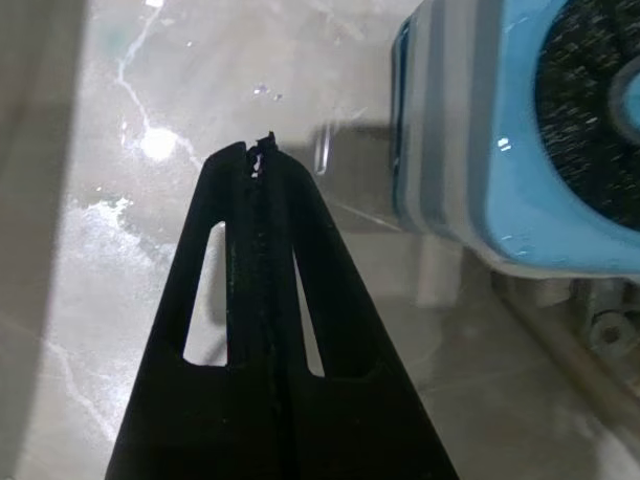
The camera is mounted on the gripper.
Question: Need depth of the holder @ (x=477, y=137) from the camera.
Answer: 22cm.

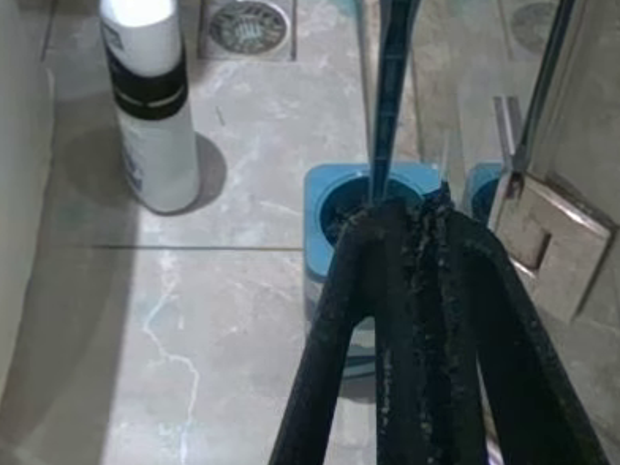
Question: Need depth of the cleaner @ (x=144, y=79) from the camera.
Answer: 81cm.

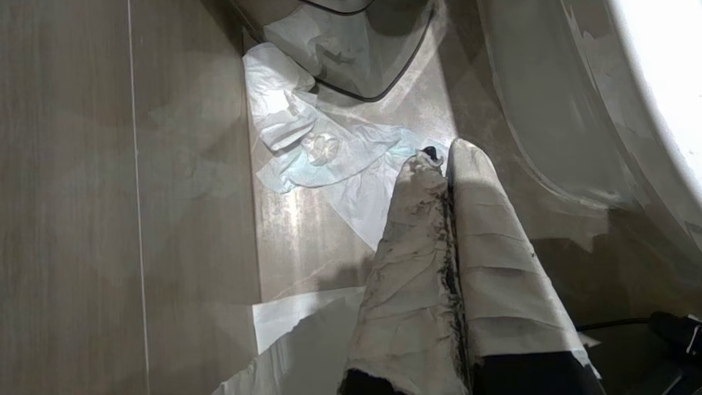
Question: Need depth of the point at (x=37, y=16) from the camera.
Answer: 34cm.

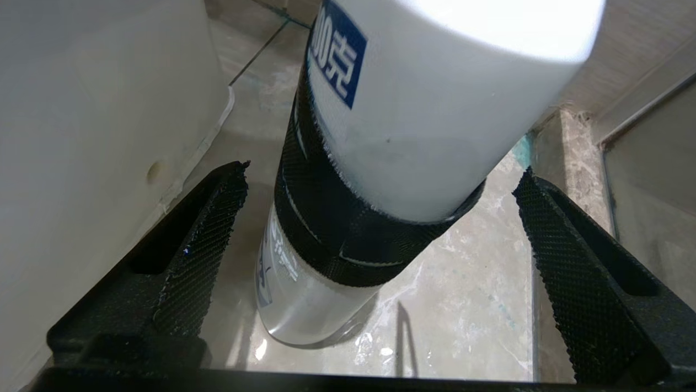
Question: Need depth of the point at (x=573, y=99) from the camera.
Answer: 37cm.

